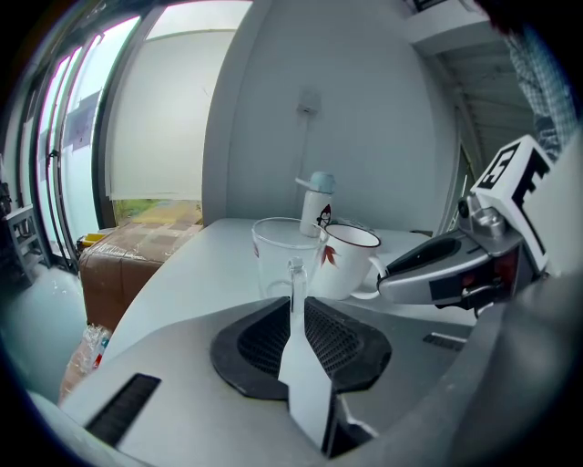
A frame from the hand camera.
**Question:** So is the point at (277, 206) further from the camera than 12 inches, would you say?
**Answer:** Yes

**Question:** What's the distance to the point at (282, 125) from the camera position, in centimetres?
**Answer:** 45.2 centimetres

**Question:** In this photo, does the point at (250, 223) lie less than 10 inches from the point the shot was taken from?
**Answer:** No

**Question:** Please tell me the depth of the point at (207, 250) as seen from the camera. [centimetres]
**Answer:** 26.0 centimetres

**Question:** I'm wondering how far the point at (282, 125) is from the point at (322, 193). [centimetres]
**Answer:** 35.0 centimetres

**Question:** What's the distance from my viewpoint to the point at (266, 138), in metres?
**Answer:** 0.456 metres

